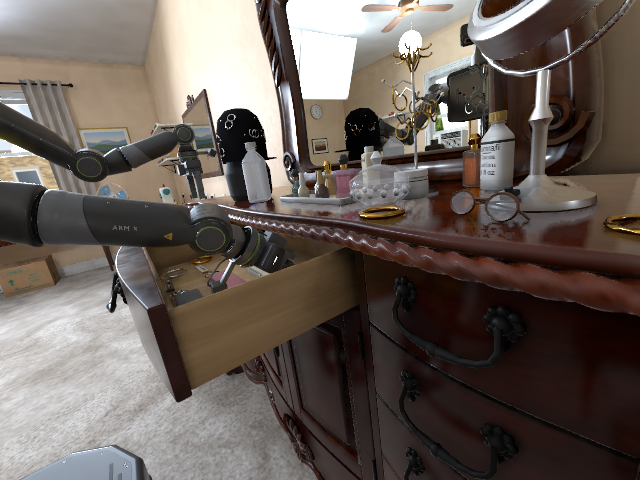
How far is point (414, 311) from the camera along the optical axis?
1.277 ft

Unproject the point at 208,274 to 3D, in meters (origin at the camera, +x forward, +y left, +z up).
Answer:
(0.776, 0.309, -0.096)

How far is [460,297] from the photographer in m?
0.323

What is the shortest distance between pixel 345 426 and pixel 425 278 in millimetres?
522

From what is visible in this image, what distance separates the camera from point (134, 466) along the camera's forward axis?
850 mm

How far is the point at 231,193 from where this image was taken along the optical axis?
102.5cm

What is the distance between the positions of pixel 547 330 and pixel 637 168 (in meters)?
0.503

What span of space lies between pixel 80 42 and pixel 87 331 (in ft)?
11.207

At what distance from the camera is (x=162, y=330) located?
338 mm

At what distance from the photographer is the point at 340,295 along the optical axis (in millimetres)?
508

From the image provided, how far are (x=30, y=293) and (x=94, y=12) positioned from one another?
3299mm

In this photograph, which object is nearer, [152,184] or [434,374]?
[434,374]

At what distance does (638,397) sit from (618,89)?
571mm

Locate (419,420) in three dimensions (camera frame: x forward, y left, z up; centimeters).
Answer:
(43.9, -15.6, -28.3)

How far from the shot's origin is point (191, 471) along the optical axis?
3.520 ft

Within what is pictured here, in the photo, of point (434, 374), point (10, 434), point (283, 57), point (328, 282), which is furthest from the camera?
point (10, 434)

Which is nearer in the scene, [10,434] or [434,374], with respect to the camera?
[434,374]

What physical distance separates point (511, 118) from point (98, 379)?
2319mm

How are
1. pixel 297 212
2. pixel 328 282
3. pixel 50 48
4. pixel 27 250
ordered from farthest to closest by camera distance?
pixel 27 250 > pixel 50 48 > pixel 297 212 > pixel 328 282

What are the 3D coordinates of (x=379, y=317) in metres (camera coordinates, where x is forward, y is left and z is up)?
(0.474, -0.101, -0.131)

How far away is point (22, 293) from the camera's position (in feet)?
11.481

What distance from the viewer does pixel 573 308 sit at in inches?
9.77

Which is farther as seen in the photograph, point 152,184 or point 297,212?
point 152,184
